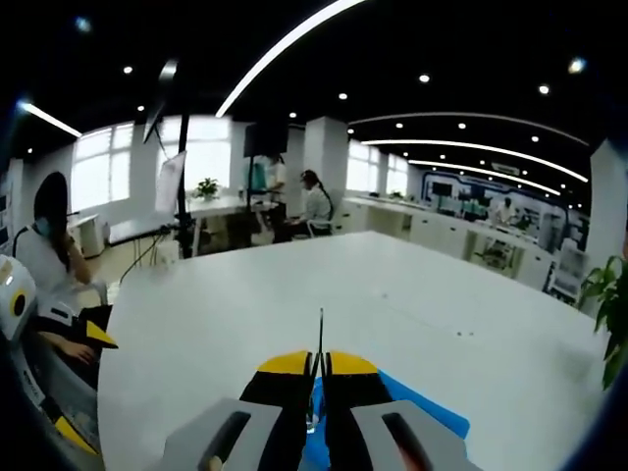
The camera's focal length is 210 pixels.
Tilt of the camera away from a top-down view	76 degrees
